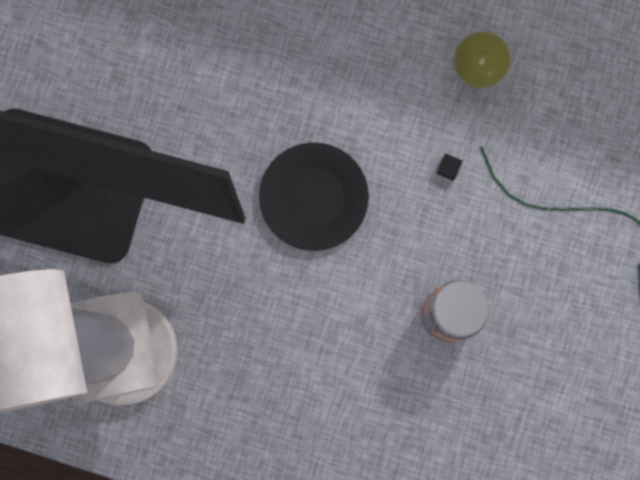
How far is the spot at pixel x=635, y=430 from where the picture was taken? Answer: 1.57 meters.
At what distance from the camera does the spot at pixel x=430, y=178 appear? Answer: 1.60 meters.
How far from the camera would you say the plate at pixel x=313, y=196 is? Answer: 1.59 meters.
The plate at pixel x=313, y=196 is how far from the block at pixel x=449, y=167? Answer: 0.19 meters.
What's the depth of the spot at pixel x=142, y=301 in this frame? Answer: 1.43 meters.
I'm wondering how far the jar at pixel x=455, y=311 is from the spot at pixel x=142, y=301. Answer: 0.38 meters.
how much behind the spot at pixel x=95, y=301 is the spot at pixel x=209, y=157 Answer: 0.22 meters.
